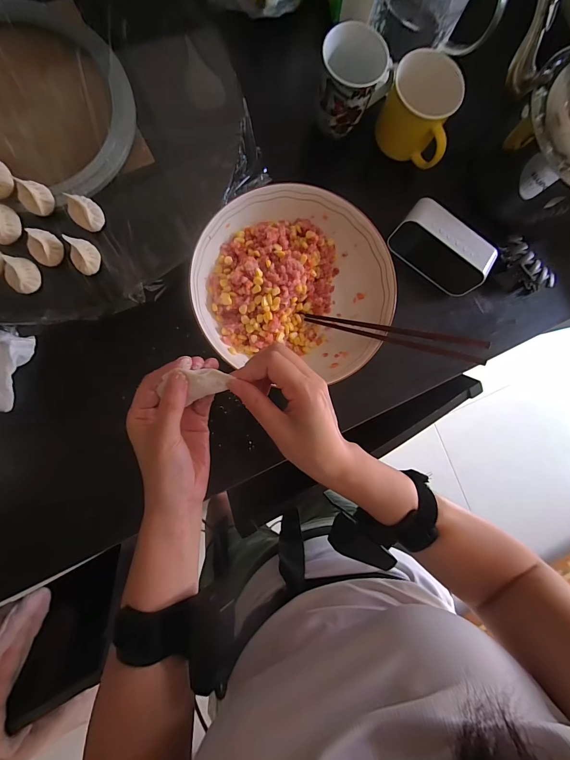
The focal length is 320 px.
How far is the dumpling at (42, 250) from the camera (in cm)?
40.6
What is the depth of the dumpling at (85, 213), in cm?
41.6
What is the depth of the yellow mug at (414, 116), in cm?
46.8
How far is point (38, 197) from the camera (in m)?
0.40
